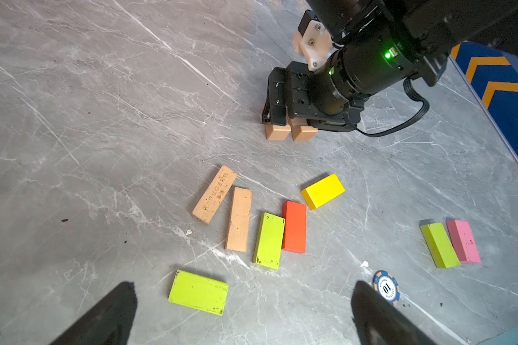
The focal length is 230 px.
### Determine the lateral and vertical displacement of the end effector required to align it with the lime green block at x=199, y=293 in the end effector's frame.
Go 1.8 in left and 5.4 in down.

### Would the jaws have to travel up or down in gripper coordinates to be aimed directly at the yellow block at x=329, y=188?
Shift down.

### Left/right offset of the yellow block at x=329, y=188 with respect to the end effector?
5.1 in right, roughly.

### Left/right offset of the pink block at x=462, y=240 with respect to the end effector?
13.8 in right, roughly.

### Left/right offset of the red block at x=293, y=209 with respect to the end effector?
2.8 in right, roughly.

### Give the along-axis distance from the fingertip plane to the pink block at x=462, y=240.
8.0 in.

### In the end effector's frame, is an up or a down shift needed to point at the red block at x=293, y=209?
Move the gripper down.

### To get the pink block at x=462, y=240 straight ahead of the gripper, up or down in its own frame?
Shift down.

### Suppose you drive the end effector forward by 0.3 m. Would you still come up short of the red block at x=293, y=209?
nope

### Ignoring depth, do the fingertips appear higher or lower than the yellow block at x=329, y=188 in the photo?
The fingertips are lower in the photo.

